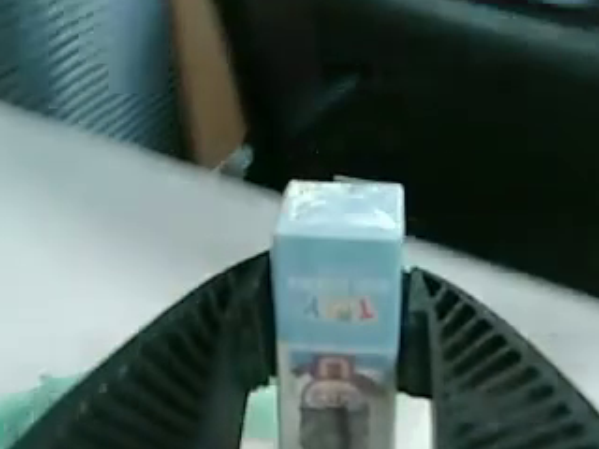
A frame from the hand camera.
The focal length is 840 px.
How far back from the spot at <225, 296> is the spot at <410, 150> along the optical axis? 508 millimeters
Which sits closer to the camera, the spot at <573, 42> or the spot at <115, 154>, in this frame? The spot at <573, 42>
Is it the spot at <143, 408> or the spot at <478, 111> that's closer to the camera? The spot at <143, 408>
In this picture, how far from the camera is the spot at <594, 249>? 618 millimeters
